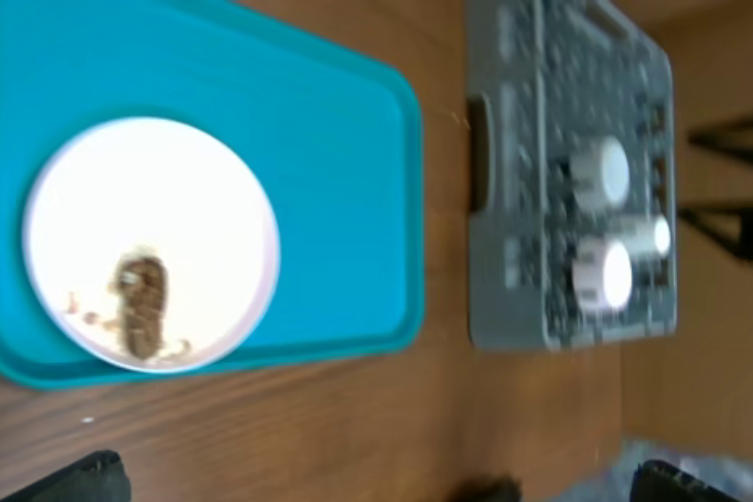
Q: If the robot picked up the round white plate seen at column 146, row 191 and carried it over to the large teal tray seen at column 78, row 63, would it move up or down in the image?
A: Up
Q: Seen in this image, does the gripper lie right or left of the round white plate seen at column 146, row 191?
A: Right
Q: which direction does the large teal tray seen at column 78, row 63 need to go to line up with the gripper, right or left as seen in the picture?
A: Right
